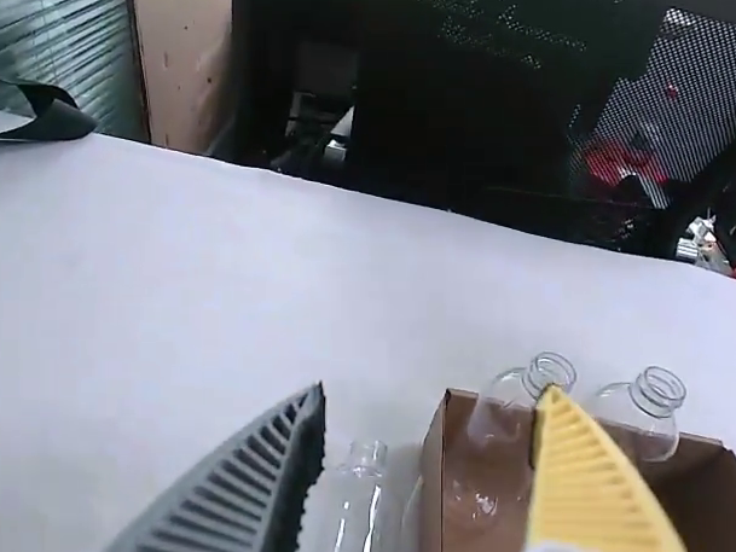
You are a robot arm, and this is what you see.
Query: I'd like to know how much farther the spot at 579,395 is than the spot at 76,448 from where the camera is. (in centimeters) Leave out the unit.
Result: 7.9
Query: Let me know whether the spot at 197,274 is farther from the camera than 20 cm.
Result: Yes
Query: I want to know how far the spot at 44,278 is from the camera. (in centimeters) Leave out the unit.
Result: 34.5
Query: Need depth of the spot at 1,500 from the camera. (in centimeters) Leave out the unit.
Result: 24.1
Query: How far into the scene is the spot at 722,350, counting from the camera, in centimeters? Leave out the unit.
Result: 39.9
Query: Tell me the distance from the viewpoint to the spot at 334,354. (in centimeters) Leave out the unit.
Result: 33.2
